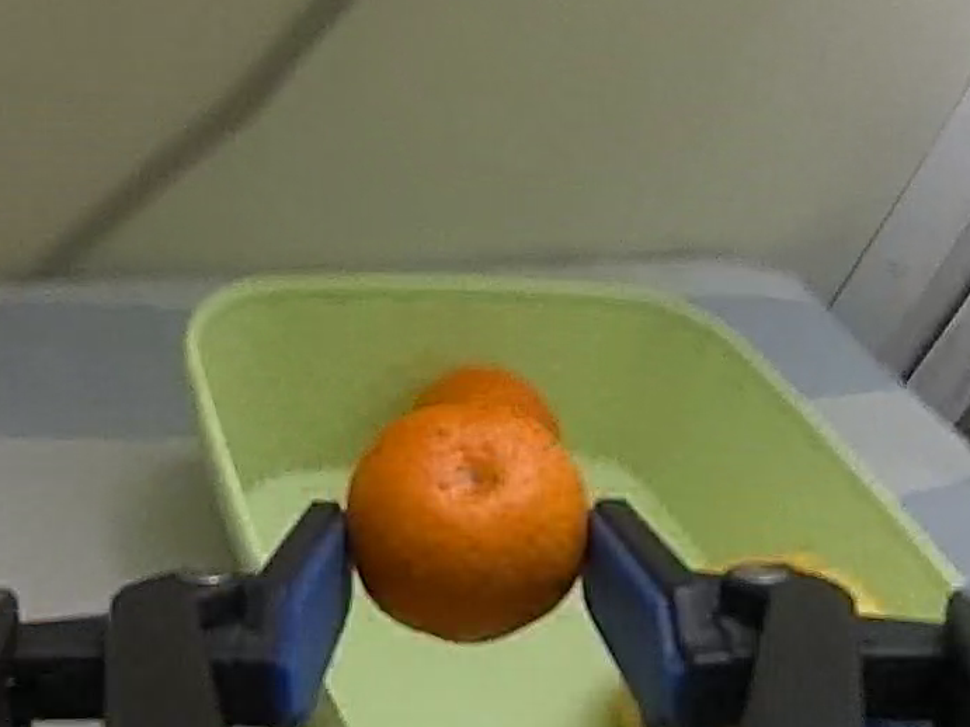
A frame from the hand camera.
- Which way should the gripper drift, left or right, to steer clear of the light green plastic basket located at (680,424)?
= left
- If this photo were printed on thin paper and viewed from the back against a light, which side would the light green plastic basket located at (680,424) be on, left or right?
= left
